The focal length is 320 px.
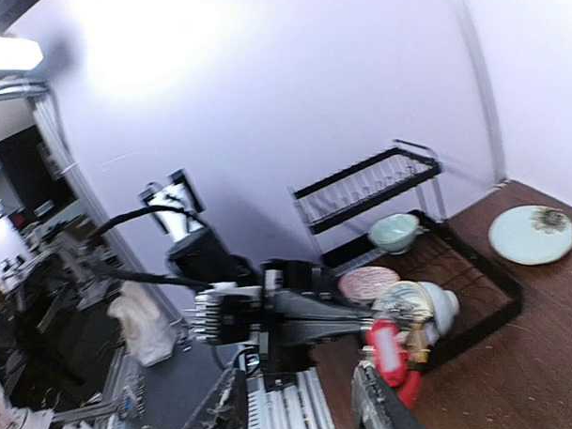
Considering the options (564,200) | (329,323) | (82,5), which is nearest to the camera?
(329,323)

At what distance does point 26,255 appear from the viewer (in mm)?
2997

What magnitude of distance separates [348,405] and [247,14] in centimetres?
76.2

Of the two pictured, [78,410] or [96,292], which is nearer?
[78,410]

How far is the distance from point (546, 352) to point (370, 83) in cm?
64.3

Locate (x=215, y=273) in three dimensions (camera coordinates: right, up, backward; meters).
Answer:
(-0.069, -0.058, -0.306)

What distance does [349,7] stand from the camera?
1.939 ft

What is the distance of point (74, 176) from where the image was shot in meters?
0.610

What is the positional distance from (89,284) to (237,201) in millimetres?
936

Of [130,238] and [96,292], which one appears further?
[96,292]

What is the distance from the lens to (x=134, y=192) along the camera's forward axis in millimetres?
672

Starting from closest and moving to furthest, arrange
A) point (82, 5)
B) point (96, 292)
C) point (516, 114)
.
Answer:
point (82, 5), point (516, 114), point (96, 292)

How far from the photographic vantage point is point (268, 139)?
2.225 feet

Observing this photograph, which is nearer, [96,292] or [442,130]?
[442,130]

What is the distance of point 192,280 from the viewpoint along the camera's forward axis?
301mm

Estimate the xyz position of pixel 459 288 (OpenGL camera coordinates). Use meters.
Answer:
(0.333, -0.144, -0.540)

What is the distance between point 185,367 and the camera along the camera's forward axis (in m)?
0.691

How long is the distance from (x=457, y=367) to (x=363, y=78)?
0.611 metres

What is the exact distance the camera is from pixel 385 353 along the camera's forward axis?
7.26 inches

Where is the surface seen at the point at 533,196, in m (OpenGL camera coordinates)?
(0.634, 0.044, -0.645)

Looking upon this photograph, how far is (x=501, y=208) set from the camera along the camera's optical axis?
678 millimetres

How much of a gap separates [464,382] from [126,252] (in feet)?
2.465

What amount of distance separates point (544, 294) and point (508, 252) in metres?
0.128
